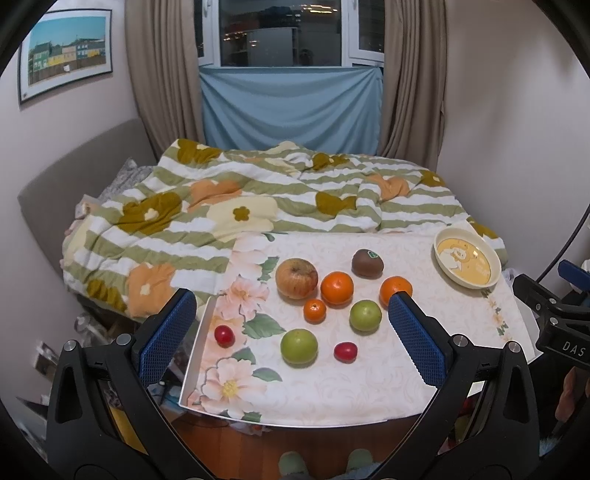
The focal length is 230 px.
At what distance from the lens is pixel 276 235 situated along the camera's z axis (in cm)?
52.2

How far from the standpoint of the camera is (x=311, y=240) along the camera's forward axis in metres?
0.508

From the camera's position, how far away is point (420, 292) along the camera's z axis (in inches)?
14.87

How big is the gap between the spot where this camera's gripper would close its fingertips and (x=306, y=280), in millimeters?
229

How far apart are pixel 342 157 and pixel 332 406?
1.301 meters

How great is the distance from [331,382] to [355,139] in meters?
1.630

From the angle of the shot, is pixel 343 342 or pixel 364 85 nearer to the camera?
pixel 343 342

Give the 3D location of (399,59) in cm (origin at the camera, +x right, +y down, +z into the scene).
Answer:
(66.3, -103.4, 100.6)

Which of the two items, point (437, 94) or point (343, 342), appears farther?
point (437, 94)

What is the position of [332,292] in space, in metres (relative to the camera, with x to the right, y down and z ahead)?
(0.064, 0.107, 0.356)

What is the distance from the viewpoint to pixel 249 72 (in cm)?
128.0

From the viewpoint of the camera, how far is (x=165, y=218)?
35.07 inches

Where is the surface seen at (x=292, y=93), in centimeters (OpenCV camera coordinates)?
(-0.5, -92.1, 138.4)

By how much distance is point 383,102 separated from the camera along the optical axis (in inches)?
50.43

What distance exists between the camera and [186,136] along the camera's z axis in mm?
1387

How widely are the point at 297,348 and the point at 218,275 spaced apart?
1.455ft

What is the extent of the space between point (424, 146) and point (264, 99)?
120.2cm

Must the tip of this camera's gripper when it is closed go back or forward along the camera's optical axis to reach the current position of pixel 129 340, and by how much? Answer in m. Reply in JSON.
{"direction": "back", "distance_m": 0.069}

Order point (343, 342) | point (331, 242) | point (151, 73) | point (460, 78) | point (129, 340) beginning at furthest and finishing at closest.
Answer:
point (151, 73)
point (460, 78)
point (331, 242)
point (343, 342)
point (129, 340)

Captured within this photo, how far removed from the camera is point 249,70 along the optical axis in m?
1.272

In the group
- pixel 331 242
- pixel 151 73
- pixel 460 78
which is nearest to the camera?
pixel 331 242

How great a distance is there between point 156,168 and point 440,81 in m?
1.800

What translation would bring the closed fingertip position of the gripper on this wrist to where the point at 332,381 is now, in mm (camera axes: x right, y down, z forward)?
(56, 187, 136)

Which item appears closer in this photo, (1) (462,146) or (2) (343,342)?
(2) (343,342)

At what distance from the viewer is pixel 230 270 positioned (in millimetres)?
437

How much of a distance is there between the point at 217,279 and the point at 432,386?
0.608 meters

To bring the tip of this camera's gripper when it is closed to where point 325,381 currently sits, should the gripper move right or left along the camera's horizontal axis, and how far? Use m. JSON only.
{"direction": "right", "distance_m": 0.047}
